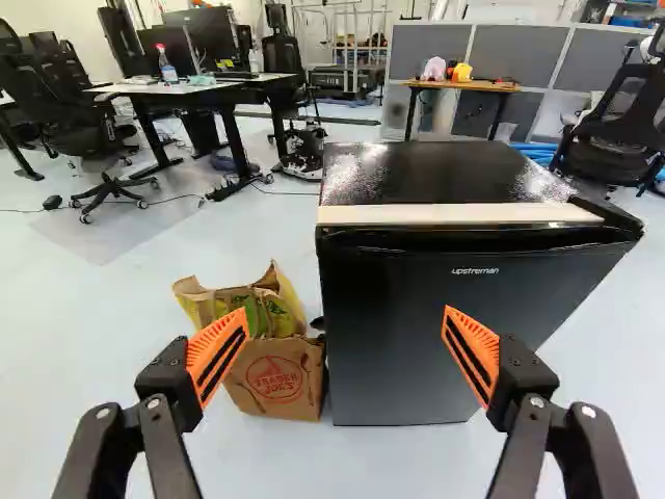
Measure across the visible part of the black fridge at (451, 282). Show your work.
True size ≈ 44.4 cm
Endpoints: (321, 284), (599, 280)
Apparent size = √((599 − 321)² + (284 − 280)²) = 278 px
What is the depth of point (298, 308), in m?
1.079
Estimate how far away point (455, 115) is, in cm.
283.1
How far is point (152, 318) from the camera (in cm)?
115.9
